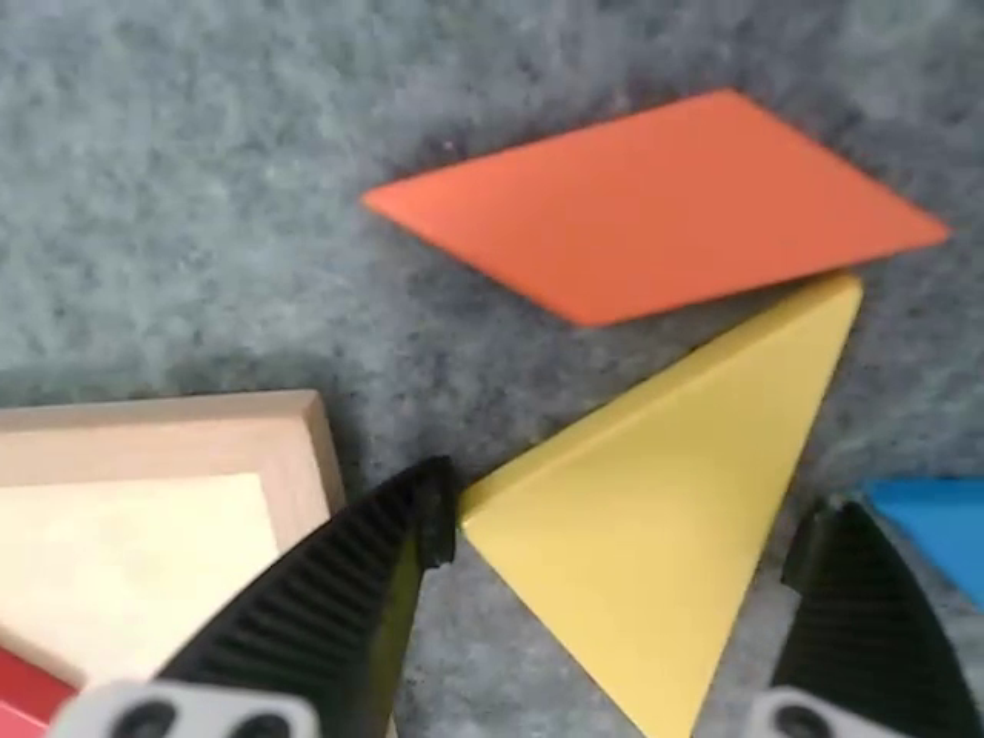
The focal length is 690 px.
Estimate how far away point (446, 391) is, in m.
0.110
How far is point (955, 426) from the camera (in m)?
0.110
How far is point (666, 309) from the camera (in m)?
0.104
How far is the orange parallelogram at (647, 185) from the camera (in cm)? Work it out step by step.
True span ~ 2.5 cm
Opposite edges: (630, 115), (678, 306)
Apparent span = sqrt((678 - 630)**2 + (306 - 115)**2) = 197 px
Distance from the camera = focal length * true span / apparent span = 690 * 2.5 / 197 = 8.8 cm
